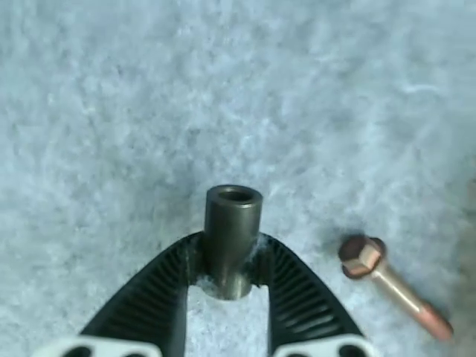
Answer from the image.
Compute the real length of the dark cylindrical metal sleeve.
4cm.
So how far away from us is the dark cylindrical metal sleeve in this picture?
10cm.
